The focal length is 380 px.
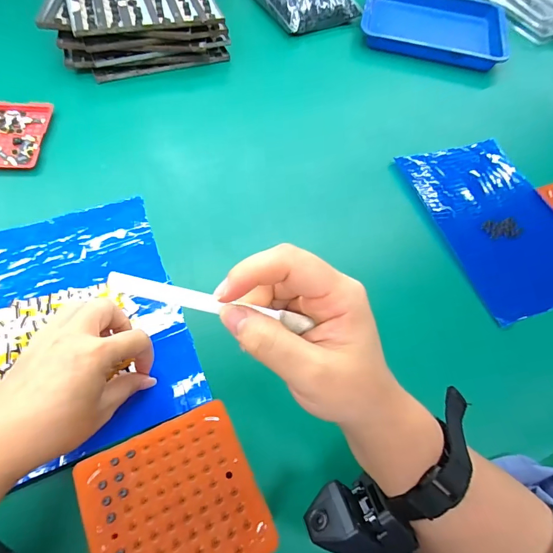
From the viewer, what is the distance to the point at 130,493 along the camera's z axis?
0.660 ft

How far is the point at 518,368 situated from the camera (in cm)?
35.6

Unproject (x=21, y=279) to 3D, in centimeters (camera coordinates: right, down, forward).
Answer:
(-23.4, 0.3, 34.0)

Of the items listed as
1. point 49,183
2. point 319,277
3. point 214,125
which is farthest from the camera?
point 214,125

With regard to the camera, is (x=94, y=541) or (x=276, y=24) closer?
(x=94, y=541)

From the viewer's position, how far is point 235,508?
0.668ft

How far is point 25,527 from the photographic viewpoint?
0.247m

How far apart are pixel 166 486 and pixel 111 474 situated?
0.031m

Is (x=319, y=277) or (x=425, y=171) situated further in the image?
(x=425, y=171)

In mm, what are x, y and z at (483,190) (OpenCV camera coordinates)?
(240, -99, 452)

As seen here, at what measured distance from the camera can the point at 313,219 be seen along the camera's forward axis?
401 mm

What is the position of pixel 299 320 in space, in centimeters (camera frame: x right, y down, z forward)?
(1.1, 2.3, 19.4)

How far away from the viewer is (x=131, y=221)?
0.380 meters

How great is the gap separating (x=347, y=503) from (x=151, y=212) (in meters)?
0.309

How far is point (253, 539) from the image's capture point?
0.645 ft

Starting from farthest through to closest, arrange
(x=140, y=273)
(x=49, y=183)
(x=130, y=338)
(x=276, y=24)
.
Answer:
1. (x=276, y=24)
2. (x=49, y=183)
3. (x=140, y=273)
4. (x=130, y=338)

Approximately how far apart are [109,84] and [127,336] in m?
0.372

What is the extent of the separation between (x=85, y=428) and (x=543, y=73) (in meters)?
0.736

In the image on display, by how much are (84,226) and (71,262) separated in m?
0.042

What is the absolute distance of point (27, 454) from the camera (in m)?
0.201

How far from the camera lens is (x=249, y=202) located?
1.305ft

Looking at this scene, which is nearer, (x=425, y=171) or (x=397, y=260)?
(x=397, y=260)

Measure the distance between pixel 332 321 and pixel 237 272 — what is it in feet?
0.168
